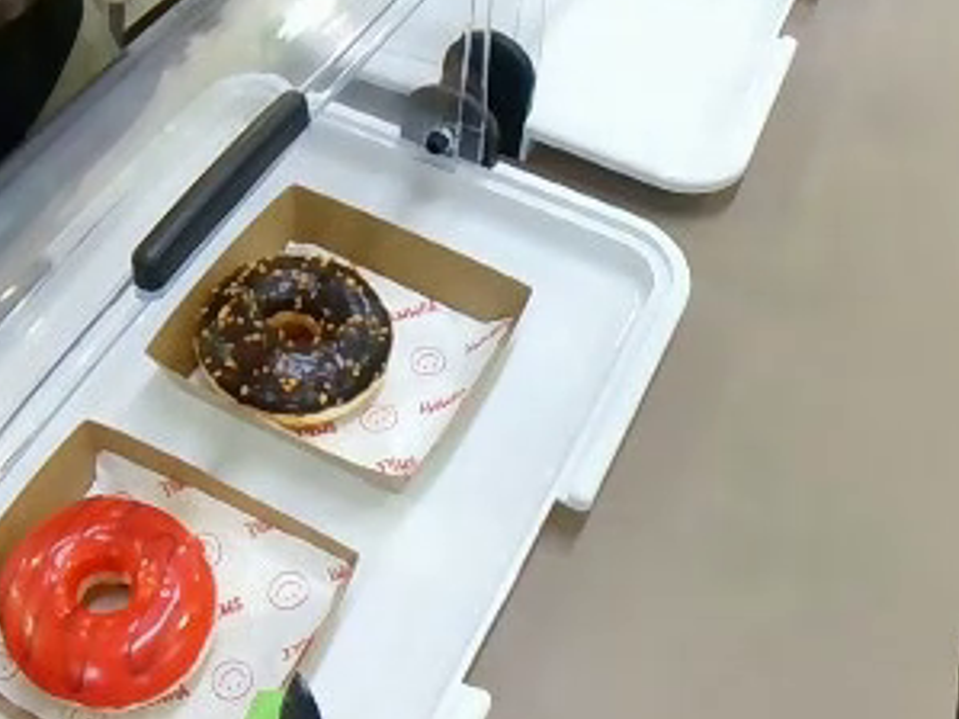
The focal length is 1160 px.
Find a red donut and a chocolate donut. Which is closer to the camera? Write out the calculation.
Red donut: pixel (123, 656), depth ≈ 42.0 cm
Chocolate donut: pixel (293, 329), depth ≈ 53.8 cm
Depths: 42.0 < 53.8
Closer to the camera: red donut
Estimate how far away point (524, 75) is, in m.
0.618
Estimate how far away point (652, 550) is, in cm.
52.8
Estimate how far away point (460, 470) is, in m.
0.530
